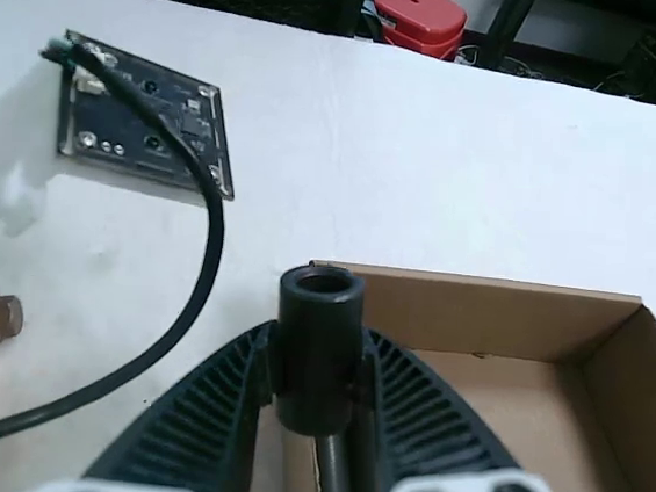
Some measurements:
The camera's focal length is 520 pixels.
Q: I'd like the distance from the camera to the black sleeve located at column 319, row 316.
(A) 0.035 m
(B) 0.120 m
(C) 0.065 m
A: B
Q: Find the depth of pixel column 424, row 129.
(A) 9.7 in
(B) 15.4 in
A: B
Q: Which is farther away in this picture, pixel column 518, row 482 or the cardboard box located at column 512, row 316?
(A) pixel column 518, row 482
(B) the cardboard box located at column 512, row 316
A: B
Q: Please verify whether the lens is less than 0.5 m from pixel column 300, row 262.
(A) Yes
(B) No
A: A
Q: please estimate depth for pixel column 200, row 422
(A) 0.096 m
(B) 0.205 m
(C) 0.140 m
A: A
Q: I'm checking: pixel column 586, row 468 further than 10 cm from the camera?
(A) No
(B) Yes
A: B
